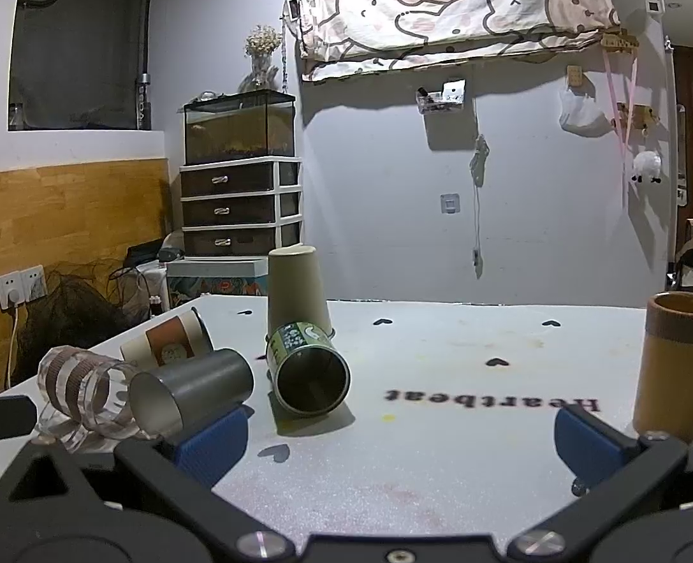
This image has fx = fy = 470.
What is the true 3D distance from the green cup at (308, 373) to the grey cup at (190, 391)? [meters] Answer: 0.117 meters
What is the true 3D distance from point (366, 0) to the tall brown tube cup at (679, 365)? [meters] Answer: 1.327 meters
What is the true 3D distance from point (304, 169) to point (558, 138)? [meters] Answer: 0.767 meters
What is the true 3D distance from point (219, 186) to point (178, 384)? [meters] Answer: 1.031 meters
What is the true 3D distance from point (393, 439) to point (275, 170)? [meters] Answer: 1.025 meters
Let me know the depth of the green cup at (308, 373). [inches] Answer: 17.7 inches
